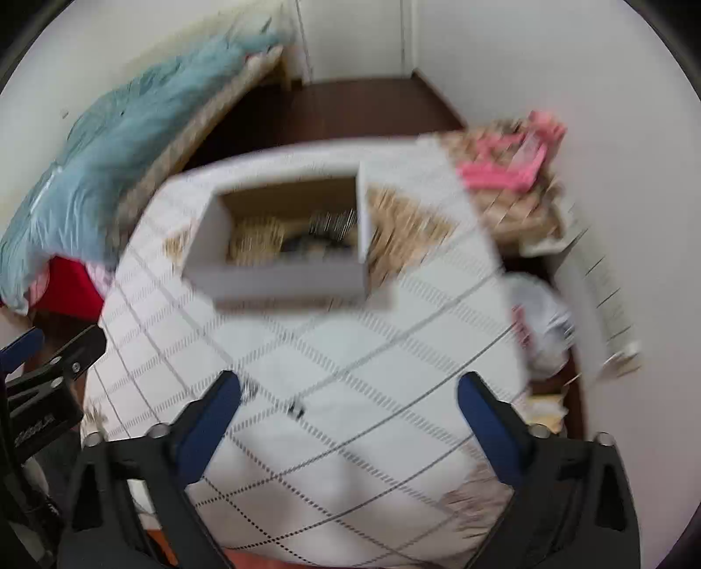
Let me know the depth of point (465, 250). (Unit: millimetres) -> About 287 millimetres.
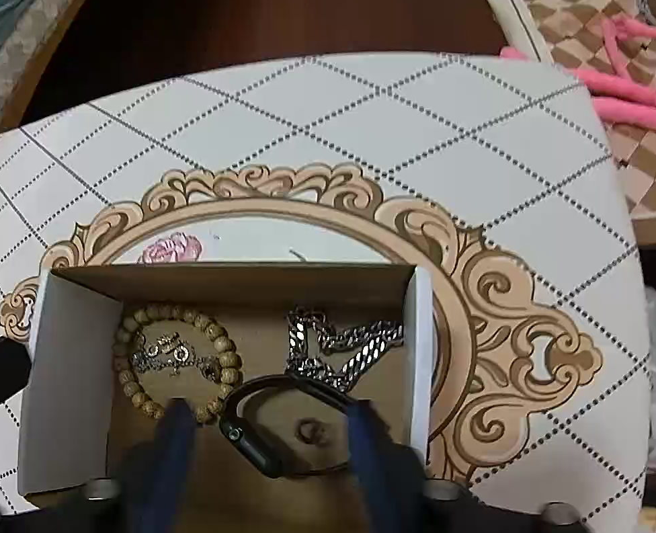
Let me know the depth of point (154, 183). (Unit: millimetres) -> About 264 millimetres.
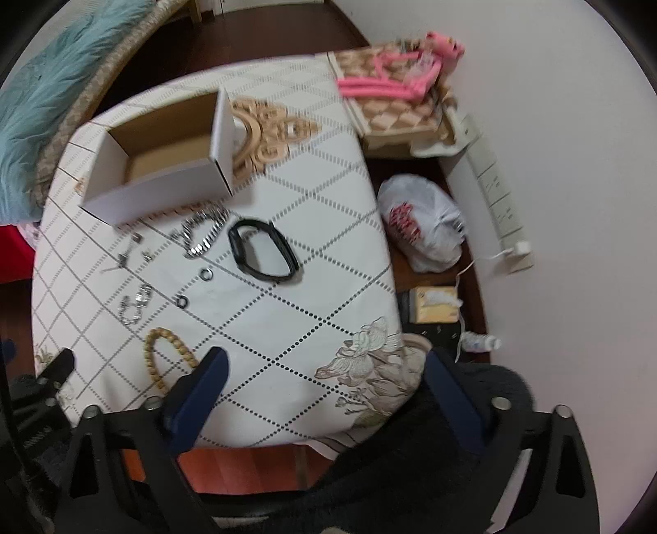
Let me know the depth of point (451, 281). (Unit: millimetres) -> About 713 millimetres.
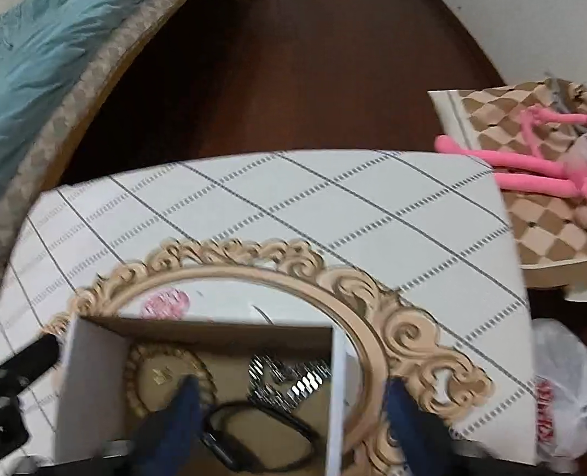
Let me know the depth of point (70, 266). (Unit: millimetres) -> About 302 millimetres.
